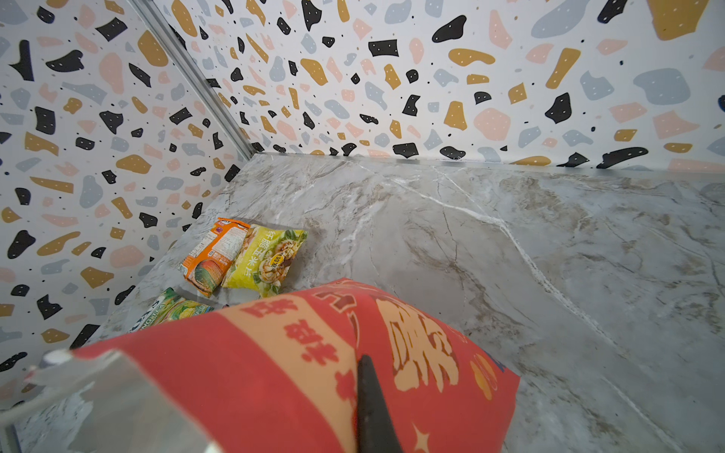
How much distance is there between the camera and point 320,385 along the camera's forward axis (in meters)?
0.070

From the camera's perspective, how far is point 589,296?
0.970 feet

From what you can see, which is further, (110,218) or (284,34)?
(110,218)

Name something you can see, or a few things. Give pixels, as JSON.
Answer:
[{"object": "red paper bag", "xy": [275, 372]}]

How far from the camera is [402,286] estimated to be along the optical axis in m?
0.376

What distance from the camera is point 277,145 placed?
758 mm

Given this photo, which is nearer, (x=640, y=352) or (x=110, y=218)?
(x=640, y=352)

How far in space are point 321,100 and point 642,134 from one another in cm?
54.5

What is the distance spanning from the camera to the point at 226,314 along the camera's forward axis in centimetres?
8.1

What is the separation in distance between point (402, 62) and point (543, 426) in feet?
1.615

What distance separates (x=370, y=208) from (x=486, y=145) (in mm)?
244

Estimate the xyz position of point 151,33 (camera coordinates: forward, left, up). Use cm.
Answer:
(58.7, 47.4, 41.3)

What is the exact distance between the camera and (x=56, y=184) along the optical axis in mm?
506

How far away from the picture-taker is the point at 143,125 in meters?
0.605

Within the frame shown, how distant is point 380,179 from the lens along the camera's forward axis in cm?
53.5

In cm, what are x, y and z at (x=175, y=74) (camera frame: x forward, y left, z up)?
(63.7, 45.7, 35.1)

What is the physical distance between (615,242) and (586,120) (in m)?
0.175
